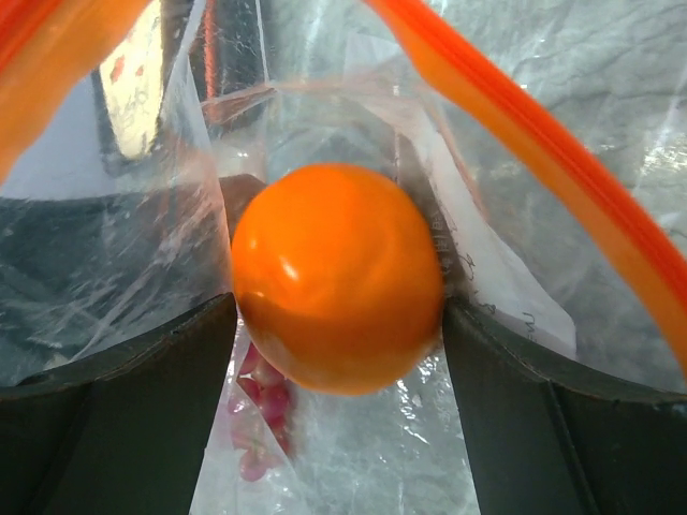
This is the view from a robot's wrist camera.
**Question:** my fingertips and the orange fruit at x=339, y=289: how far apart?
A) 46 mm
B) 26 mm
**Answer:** B

